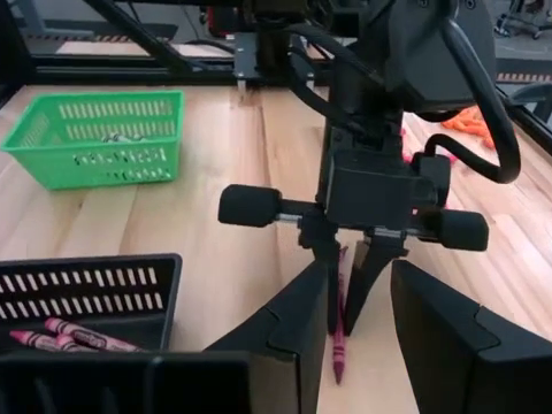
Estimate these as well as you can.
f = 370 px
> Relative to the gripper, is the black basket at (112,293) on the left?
yes
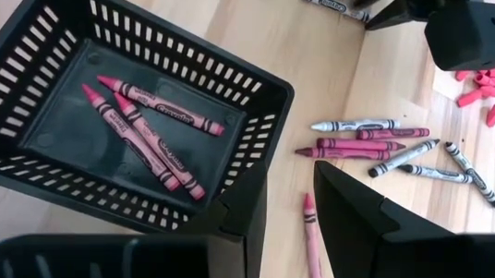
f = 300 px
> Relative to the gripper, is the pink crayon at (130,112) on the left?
yes
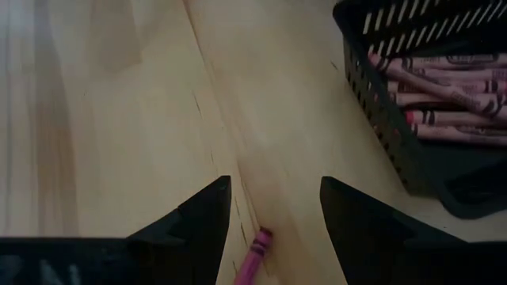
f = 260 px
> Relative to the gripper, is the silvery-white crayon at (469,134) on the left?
no
